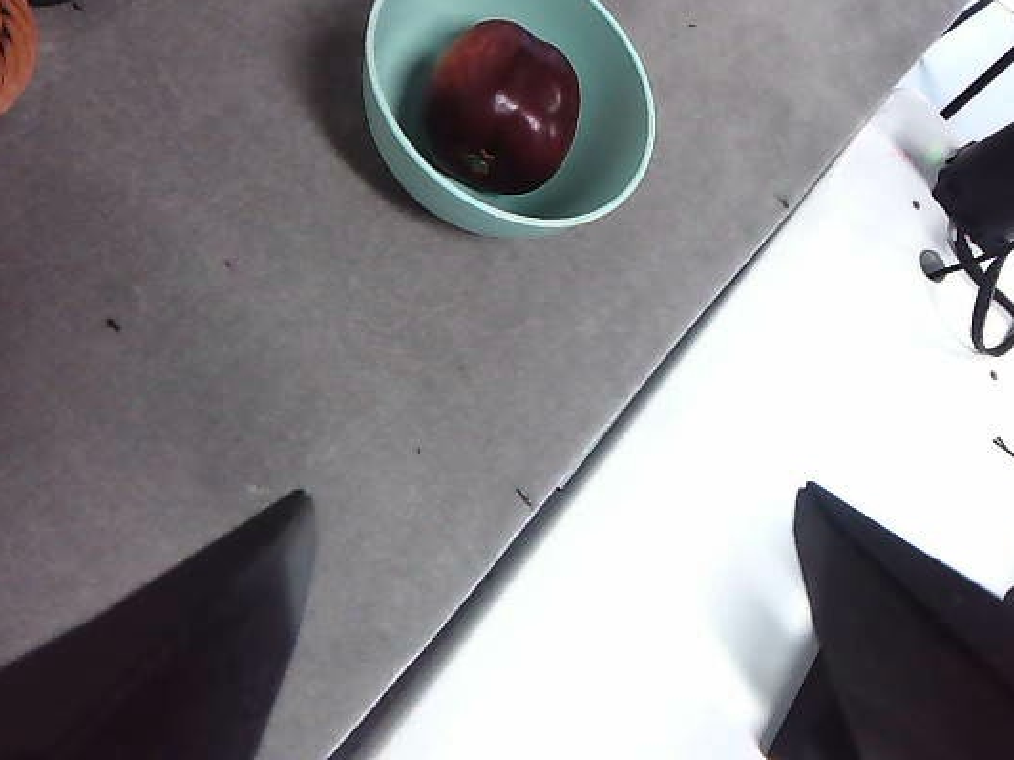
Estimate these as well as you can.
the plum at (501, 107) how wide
6.3 cm.
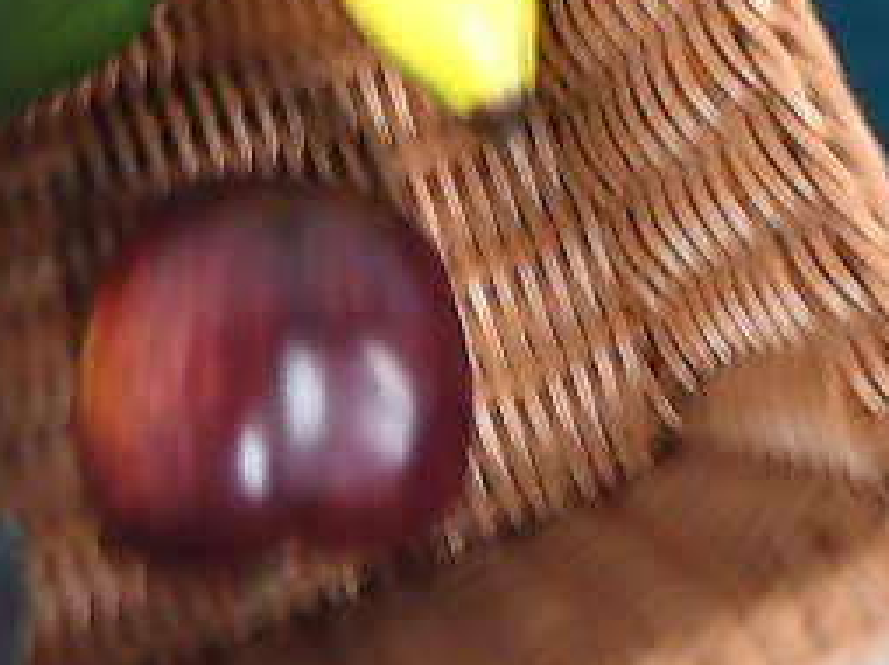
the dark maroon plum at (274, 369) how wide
6.0 cm.
